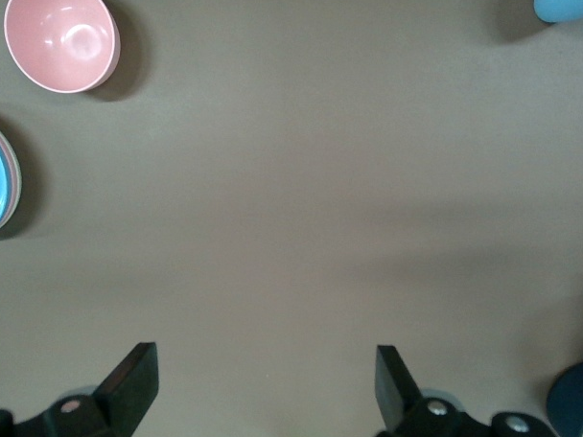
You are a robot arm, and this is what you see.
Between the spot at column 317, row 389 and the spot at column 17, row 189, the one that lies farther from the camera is the spot at column 317, row 389.
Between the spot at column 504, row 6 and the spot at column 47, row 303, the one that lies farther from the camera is the spot at column 47, row 303.
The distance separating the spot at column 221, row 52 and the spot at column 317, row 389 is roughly 536 millimetres.
